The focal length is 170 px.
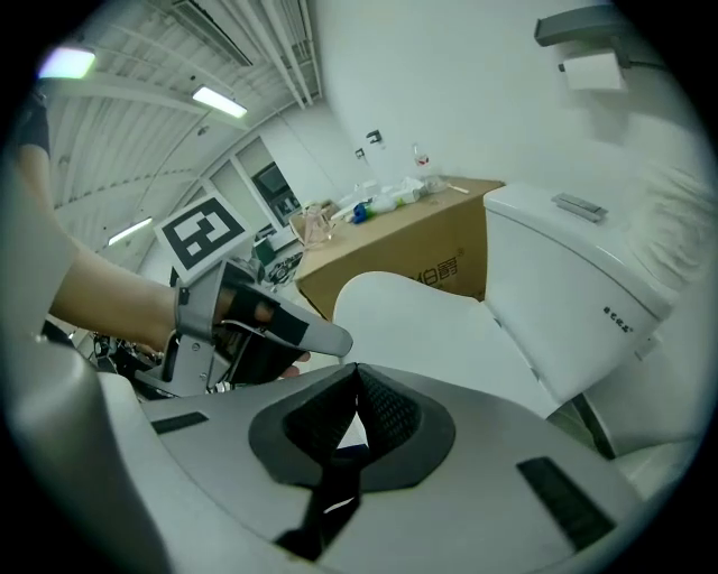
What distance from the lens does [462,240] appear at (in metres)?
0.539

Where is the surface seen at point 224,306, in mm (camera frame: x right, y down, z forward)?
(-102, 18, 110)

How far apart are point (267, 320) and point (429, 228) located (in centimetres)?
52.6

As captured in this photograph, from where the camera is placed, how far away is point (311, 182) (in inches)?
133.24

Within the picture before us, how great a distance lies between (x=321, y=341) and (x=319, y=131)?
424.1 centimetres

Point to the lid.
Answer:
(415, 320)

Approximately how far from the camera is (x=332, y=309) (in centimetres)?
65.7

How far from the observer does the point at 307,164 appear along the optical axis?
3.165 metres

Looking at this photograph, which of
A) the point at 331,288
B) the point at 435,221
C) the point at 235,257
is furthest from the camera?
the point at 331,288

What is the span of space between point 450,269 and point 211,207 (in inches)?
26.99

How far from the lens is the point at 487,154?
429 millimetres

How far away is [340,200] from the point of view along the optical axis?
336.3 cm

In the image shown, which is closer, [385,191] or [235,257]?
[235,257]

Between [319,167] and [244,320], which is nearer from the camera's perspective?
[244,320]

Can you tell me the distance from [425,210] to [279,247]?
4231 mm

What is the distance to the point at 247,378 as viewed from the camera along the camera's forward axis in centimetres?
13.4

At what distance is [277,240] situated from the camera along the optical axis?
13.172ft

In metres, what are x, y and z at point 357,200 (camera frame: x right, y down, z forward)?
(-0.019, -1.551, 2.971)
